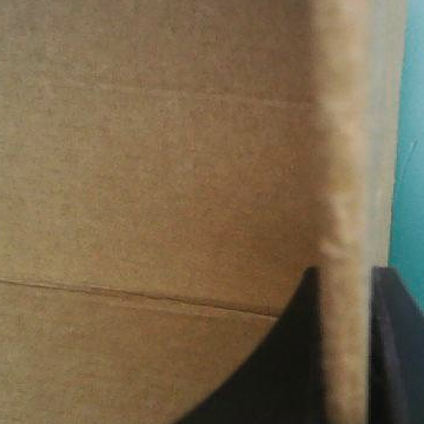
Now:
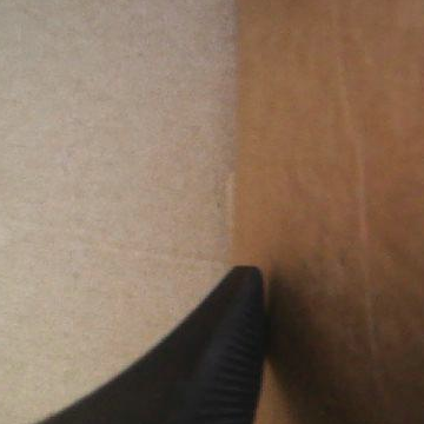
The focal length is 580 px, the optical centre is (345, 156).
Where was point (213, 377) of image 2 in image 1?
on the gripper
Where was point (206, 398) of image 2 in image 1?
on the gripper
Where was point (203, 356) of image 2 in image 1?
on the gripper
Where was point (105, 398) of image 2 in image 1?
on the gripper
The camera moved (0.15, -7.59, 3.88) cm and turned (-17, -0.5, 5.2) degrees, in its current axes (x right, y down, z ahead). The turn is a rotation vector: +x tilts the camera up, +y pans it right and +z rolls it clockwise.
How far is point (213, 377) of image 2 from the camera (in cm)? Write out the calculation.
In image 1: it moves with the camera, so can't triangulate
Depth: about 8.1 cm
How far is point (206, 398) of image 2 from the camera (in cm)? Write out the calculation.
In image 1: it moves with the camera, so can't triangulate
Depth: about 7.7 cm
